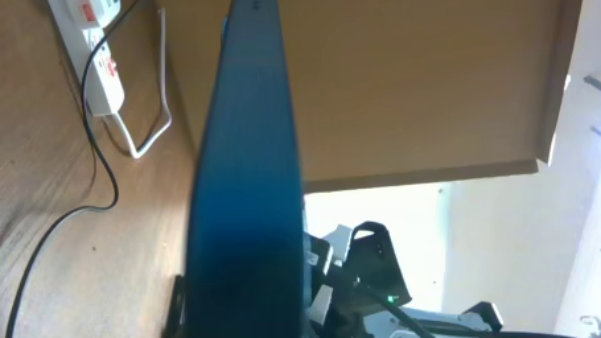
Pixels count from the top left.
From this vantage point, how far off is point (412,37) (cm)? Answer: 85.6 cm or so.
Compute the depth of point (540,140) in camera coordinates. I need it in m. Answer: The camera is 1.002 m from point (540,140).
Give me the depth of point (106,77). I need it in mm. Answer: Looks like 464 mm.
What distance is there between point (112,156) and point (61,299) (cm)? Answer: Around 19.7 cm.
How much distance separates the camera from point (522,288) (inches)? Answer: About 145.4 in from the camera.
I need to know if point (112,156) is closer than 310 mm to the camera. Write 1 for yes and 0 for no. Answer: 0
